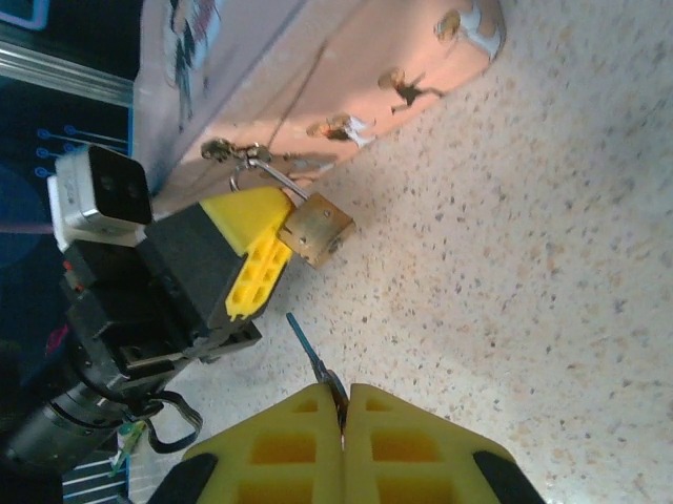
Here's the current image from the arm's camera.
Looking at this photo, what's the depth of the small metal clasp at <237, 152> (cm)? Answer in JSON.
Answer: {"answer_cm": 21.3}
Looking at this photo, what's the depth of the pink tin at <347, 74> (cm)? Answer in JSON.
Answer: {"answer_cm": 16.4}
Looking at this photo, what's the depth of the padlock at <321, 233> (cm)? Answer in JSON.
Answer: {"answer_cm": 19.6}
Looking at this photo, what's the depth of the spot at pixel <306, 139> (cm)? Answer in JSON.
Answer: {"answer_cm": 21.3}
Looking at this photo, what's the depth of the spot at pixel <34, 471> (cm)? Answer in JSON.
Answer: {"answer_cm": 21.5}
